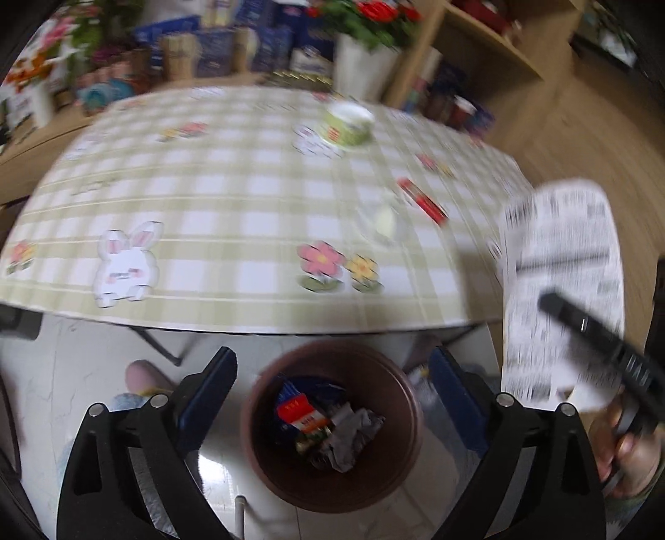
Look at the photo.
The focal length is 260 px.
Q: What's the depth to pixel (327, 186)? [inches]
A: It's roughly 11.9 in from the lens.
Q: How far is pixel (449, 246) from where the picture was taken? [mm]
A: Its depth is about 304 mm.
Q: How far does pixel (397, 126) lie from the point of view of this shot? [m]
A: About 0.474 m from the camera.
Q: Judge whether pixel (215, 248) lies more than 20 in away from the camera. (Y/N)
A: N
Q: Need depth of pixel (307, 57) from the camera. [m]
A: I'd estimate 0.610 m.
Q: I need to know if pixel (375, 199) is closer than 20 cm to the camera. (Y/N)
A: N
